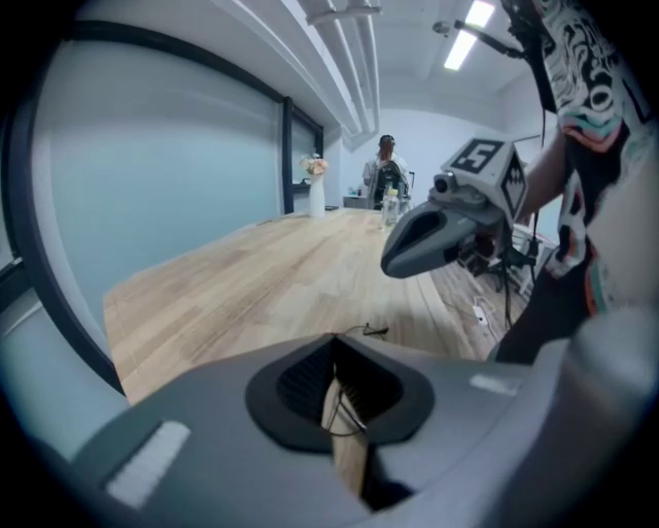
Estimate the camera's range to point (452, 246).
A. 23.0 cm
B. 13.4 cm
B. 13.4 cm

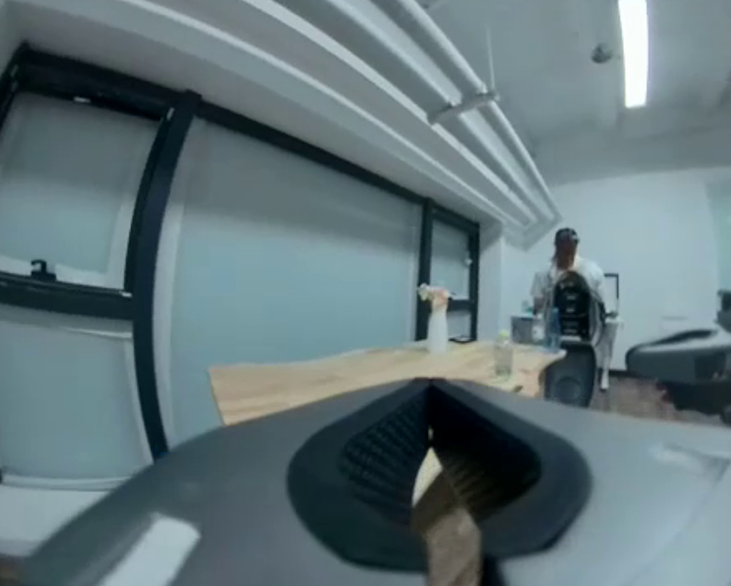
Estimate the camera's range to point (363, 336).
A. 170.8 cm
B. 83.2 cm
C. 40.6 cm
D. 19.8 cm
A. 170.8 cm

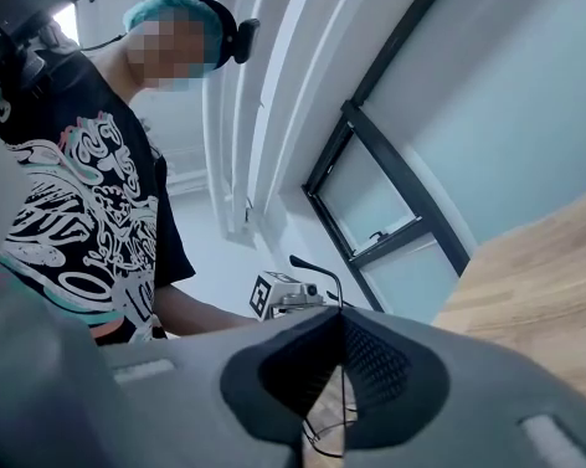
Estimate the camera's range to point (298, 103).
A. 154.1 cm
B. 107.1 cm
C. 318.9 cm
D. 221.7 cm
B. 107.1 cm

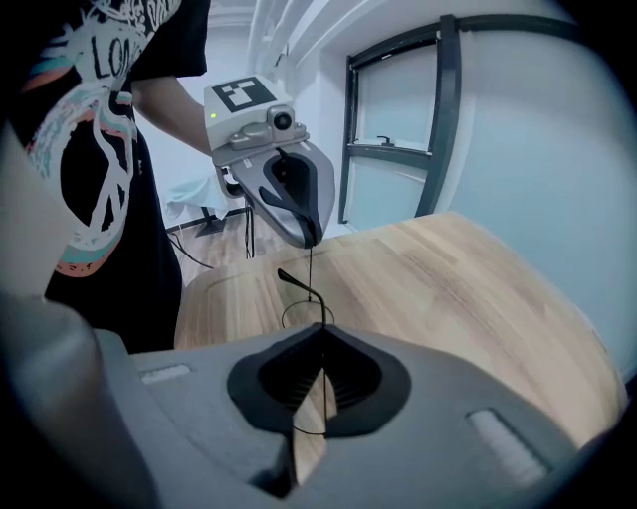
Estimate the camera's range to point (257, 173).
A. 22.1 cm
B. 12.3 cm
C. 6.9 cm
B. 12.3 cm

